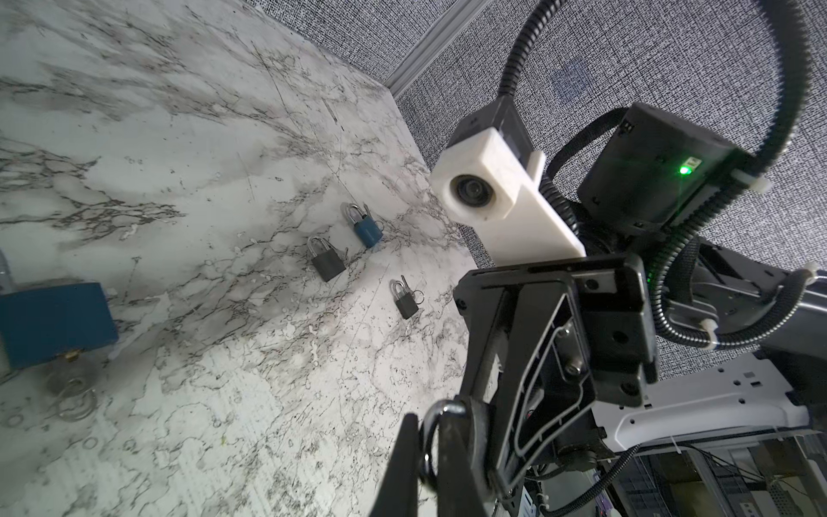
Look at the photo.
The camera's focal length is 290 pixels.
Input: Tell me the distance from the viewpoint to the small dark padlock seen at column 403, row 295.
Output: About 0.417 m.
Input: Is the small dark padlock seen at column 403, row 295 left or right of the gripper, and by how much?
Output: Left by 0.027 m.
